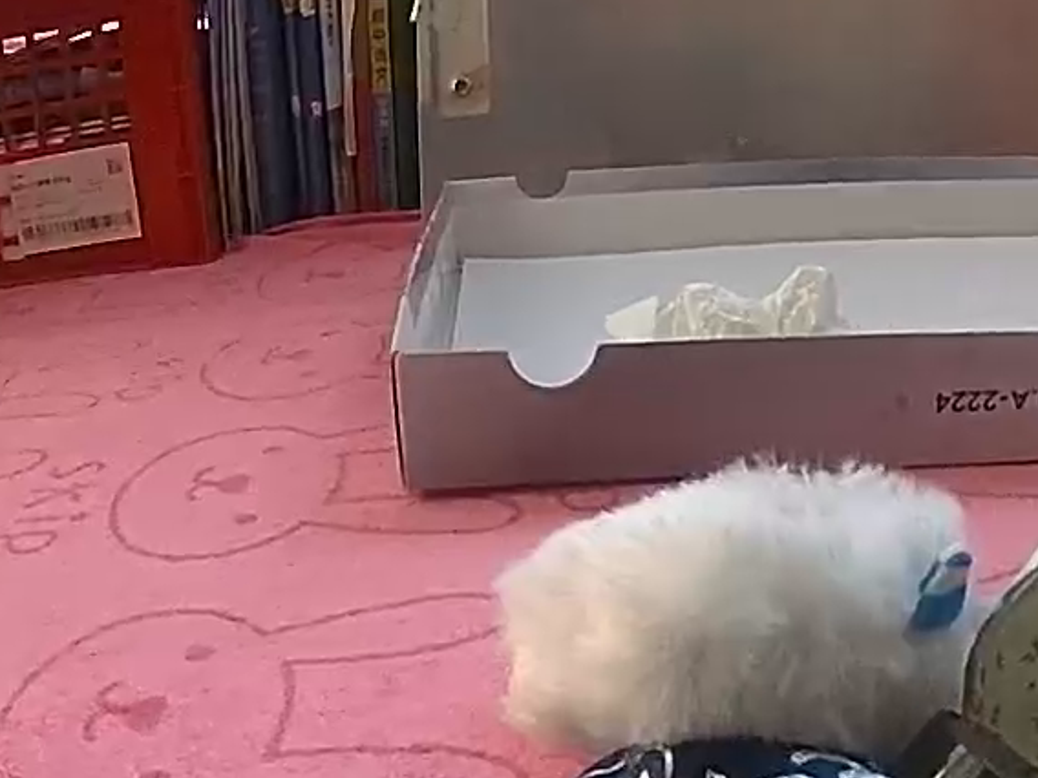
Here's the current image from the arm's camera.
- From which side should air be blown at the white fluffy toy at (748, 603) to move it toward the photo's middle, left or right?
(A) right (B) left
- A
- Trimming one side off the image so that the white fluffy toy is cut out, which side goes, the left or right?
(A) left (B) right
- B
